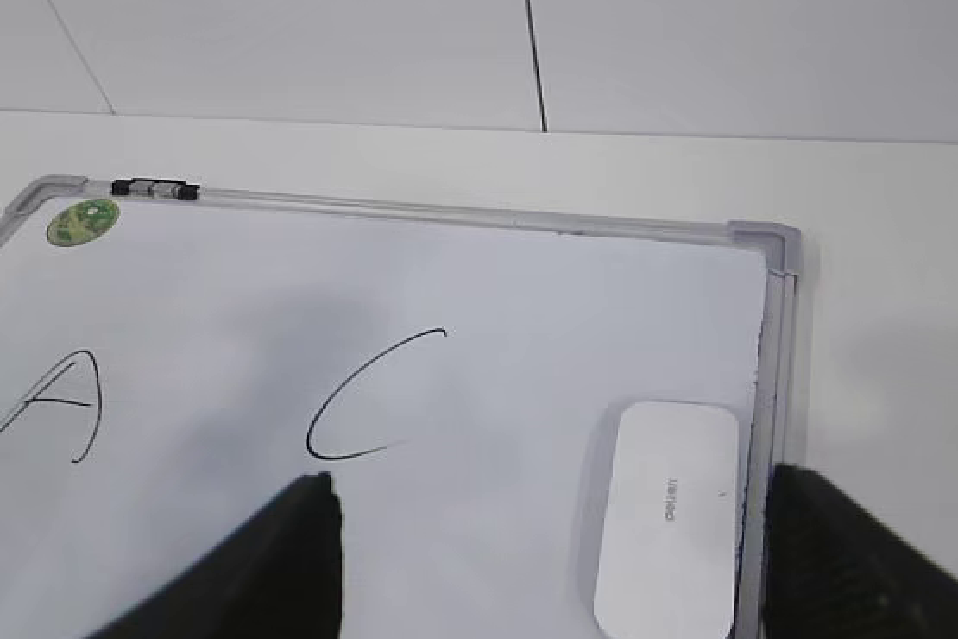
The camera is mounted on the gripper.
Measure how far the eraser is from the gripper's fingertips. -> Distance is 305 millimeters.
